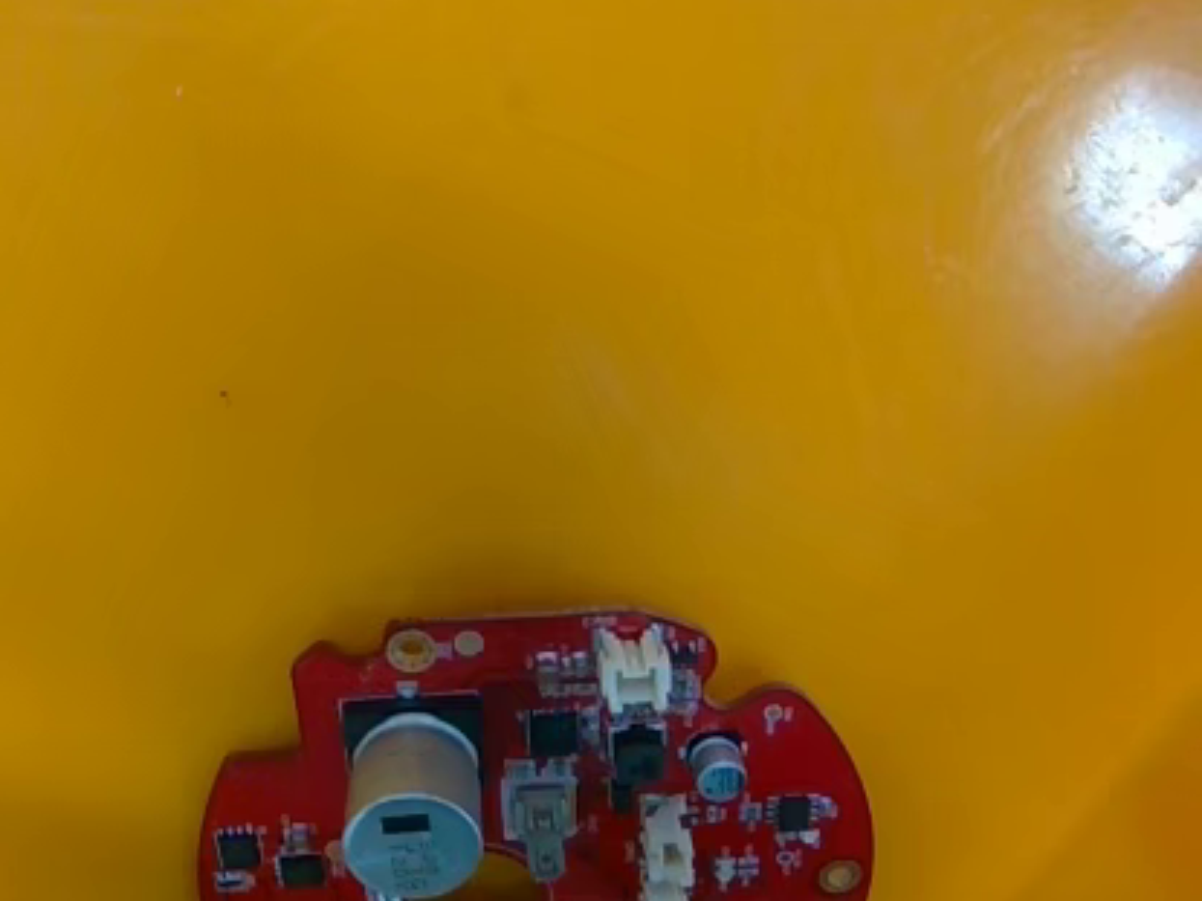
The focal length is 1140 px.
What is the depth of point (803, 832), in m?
0.150
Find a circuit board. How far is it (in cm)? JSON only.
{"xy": [783, 830], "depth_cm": 14.9}
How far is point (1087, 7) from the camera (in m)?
0.126
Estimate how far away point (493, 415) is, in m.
0.134
